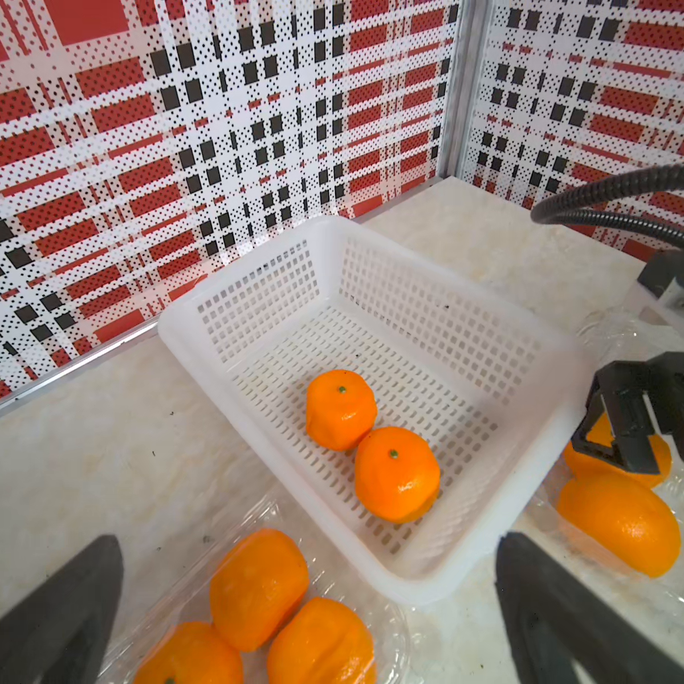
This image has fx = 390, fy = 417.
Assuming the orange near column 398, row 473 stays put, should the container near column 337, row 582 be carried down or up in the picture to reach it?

up

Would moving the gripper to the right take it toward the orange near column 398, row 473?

yes

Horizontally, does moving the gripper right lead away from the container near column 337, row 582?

no

